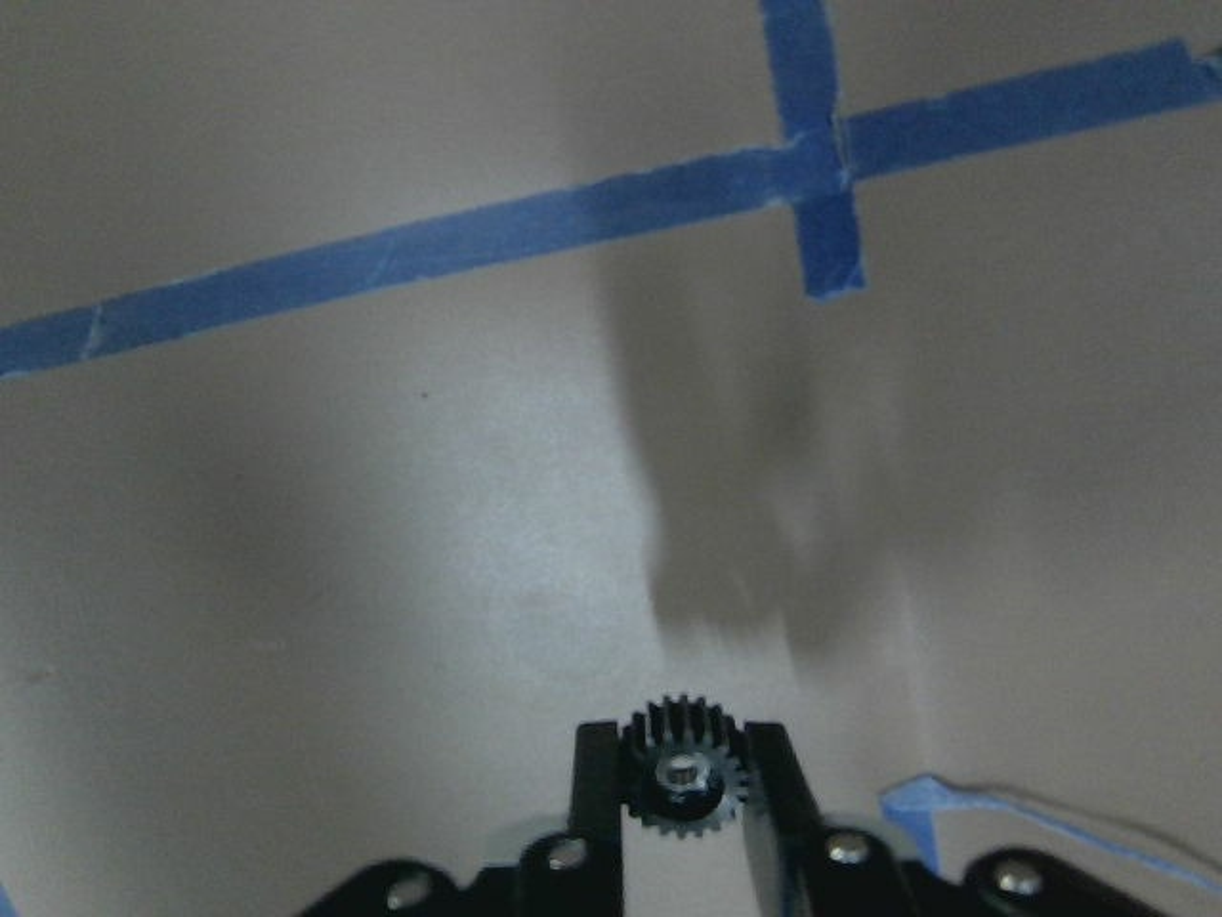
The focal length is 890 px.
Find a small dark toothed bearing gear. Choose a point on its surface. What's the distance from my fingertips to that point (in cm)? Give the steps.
Where the fingertips would meet: pixel (680, 778), depth: about 16.0 cm
Small dark toothed bearing gear: pixel (684, 749), depth: about 14.5 cm
Forward = object depth - fingertip depth = 14.5 - 16.0 = -1.5 cm
Right of the fingertips: about 0.0 cm
Down from the fingertips: about -1.0 cm
Total distance = sqrt(forward^2 + right^2 + down^2) = sqrt((-1.5)^2 + 0.0^2 + (-1.0)^2) = 1.8 cm
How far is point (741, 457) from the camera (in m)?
0.163
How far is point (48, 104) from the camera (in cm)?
15.9
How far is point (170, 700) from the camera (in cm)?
20.4
